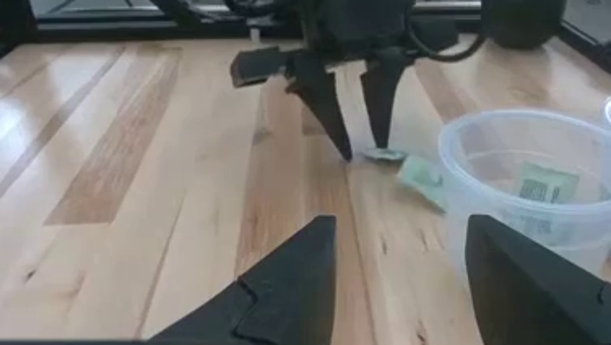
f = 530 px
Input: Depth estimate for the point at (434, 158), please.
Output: 43.2 centimetres.
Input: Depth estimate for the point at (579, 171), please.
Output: 29.4 centimetres.
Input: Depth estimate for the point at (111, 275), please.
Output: 33.3 centimetres.
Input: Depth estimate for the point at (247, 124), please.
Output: 49.5 centimetres.
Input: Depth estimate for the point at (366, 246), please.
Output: 34.4 centimetres.
